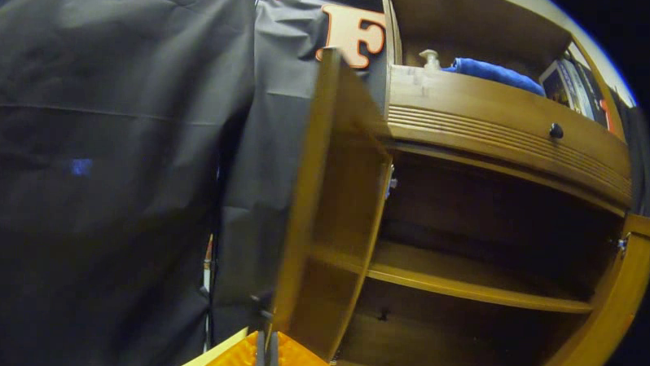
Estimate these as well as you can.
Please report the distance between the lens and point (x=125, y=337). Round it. about 42 cm
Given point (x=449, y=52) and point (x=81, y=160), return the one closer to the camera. point (x=81, y=160)
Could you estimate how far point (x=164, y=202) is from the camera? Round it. about 45 cm
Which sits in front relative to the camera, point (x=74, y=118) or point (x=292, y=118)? point (x=74, y=118)
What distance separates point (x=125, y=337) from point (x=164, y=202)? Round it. about 46 cm
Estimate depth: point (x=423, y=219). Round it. about 67 cm
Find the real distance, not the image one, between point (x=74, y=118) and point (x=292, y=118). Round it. about 53 cm
